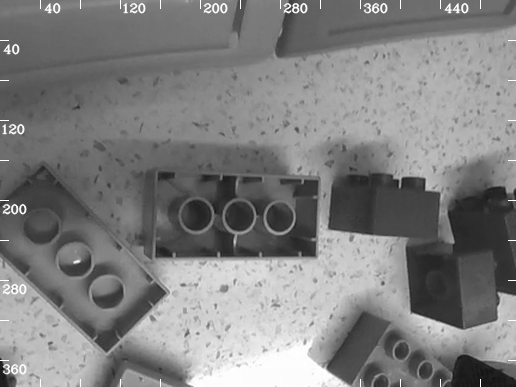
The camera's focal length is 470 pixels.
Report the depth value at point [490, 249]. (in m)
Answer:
0.202 m
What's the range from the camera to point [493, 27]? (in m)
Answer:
0.206 m
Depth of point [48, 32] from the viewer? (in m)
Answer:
0.128 m
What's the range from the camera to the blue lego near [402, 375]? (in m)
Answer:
0.200 m
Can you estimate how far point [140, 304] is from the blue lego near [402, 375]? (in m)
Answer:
0.116 m
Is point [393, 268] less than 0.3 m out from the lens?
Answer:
yes
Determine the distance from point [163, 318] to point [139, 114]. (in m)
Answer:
0.079 m
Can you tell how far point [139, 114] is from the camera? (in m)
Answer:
0.176 m
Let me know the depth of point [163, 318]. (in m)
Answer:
0.179 m
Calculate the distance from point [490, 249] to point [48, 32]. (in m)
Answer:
0.186 m
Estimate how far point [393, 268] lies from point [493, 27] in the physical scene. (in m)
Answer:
0.111 m
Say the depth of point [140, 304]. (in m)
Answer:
0.166 m
